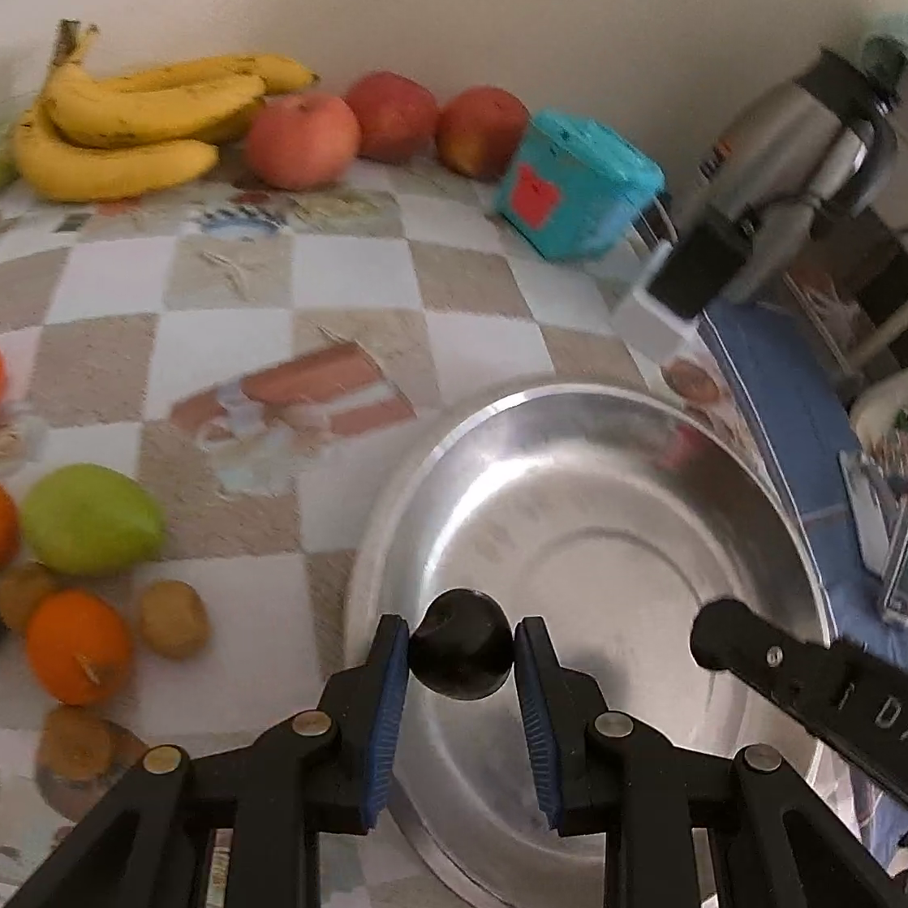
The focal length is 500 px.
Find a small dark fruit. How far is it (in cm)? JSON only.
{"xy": [462, 646], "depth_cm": 11.6}
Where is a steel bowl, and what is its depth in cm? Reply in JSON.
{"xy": [584, 503], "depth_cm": 22.5}
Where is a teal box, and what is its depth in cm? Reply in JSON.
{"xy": [575, 185], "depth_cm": 25.4}
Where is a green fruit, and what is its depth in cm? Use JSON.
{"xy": [83, 518], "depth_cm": 12.6}
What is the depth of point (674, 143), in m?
0.397
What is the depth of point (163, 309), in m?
0.199
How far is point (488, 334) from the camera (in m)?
0.253
